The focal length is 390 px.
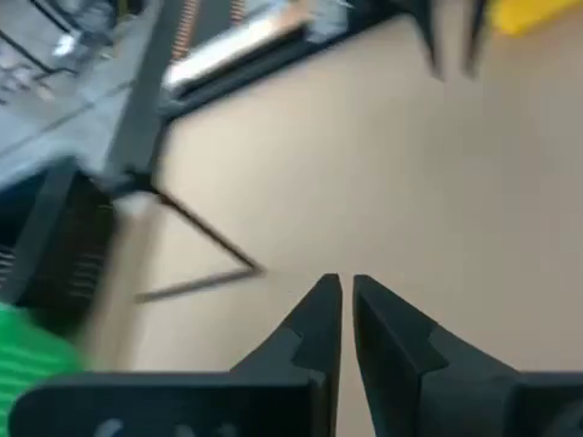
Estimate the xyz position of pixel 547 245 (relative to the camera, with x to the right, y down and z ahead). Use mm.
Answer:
(189, 20, 280)

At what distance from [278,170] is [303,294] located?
16.7 centimetres

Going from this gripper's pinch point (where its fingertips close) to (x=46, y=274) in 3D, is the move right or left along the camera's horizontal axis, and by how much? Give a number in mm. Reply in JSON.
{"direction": "left", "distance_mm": 168}

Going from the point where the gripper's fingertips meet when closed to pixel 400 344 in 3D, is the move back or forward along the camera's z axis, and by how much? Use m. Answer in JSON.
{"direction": "back", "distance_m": 0.043}

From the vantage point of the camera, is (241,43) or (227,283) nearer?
(227,283)

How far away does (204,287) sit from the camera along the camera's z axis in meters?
0.438

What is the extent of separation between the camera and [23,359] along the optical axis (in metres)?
0.212

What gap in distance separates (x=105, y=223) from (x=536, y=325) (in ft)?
1.027

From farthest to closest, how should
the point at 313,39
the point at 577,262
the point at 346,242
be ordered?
the point at 313,39
the point at 346,242
the point at 577,262

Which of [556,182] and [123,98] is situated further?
[123,98]

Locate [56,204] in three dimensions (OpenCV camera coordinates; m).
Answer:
(-0.154, -0.009, 0.264)

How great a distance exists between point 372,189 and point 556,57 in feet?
0.691

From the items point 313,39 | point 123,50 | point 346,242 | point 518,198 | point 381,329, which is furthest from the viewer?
point 123,50

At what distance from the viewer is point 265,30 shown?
2.098ft

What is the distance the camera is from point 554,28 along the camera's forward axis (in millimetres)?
372

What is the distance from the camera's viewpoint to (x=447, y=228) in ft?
1.074

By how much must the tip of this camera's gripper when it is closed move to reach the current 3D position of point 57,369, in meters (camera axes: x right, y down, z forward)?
(-0.150, 0.067, 0.122)

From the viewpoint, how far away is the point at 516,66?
0.373 meters

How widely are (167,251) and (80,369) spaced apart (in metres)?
0.261

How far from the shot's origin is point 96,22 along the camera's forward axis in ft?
12.858

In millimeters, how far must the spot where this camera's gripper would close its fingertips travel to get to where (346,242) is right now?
267

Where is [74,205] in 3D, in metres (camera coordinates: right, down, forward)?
(-0.147, -0.009, 0.272)

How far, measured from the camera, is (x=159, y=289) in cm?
47.5

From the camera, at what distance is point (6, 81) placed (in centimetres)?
432.3

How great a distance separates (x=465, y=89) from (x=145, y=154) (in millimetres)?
472

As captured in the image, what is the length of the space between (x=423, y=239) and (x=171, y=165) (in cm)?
40.4
